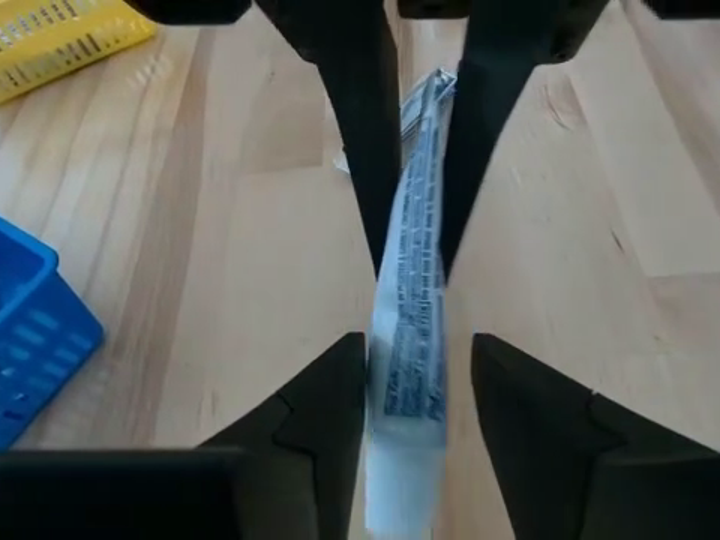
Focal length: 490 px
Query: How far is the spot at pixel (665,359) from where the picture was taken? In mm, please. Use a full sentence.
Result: The range from the camera to the spot at pixel (665,359) is 178 millimeters.
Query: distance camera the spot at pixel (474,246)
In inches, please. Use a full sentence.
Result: The spot at pixel (474,246) appears at a camera distance of 9 inches.
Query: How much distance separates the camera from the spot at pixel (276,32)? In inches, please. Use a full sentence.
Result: Measured from the camera, the spot at pixel (276,32) is 13 inches away.
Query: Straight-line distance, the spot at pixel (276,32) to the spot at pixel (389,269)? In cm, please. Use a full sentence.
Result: The estimated distance from the spot at pixel (389,269) to the spot at pixel (276,32) is 28 centimeters.
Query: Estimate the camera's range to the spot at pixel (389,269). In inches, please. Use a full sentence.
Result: The spot at pixel (389,269) has a depth from the camera of 4 inches.
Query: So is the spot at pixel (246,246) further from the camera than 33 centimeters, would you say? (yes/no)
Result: No.
